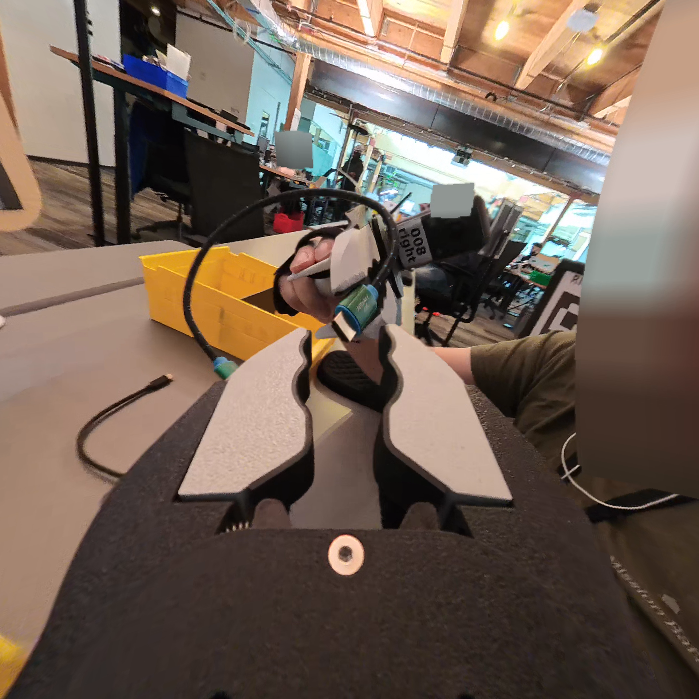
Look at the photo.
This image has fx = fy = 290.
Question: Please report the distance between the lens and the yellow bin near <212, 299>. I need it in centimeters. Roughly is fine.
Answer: 43 centimeters

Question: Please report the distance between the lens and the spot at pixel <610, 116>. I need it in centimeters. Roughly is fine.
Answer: 442 centimeters

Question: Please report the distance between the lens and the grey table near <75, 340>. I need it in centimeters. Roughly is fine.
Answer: 39 centimeters

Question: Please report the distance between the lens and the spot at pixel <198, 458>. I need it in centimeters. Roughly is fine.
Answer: 7 centimeters

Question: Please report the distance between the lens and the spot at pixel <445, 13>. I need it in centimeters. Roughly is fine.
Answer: 405 centimeters

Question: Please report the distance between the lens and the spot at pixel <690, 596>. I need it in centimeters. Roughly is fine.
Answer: 20 centimeters

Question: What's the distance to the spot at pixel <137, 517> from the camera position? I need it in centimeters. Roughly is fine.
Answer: 6 centimeters

